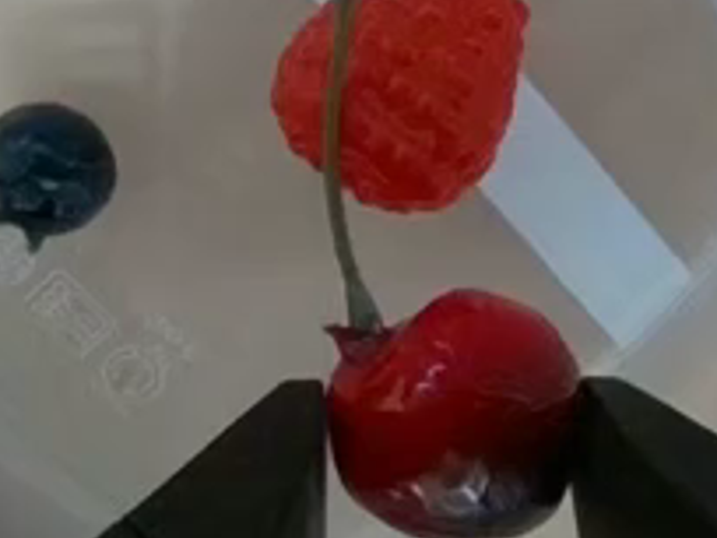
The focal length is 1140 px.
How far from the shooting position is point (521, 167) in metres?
0.140

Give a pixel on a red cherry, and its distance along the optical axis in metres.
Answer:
(455,399), 0.097 metres

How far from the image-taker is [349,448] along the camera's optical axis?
101 millimetres

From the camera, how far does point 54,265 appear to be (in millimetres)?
142

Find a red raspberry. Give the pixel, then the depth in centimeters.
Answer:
(402, 75), 11.1 centimeters

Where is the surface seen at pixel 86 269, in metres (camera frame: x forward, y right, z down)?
(0.142, -0.034, 0.000)

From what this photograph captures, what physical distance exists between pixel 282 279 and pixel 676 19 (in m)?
0.057

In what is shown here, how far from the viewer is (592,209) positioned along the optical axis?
14.2cm

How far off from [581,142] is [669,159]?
0.037 feet

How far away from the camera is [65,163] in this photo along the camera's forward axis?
0.406ft

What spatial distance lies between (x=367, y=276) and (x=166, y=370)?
0.029m

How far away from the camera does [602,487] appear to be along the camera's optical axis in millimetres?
94

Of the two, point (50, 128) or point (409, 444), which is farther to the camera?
point (50, 128)

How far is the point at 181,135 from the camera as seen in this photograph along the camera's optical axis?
0.137 meters

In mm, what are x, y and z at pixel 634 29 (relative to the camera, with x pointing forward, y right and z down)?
(134, 32, -28)

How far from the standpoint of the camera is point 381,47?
111 millimetres

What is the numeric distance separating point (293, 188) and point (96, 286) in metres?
0.028
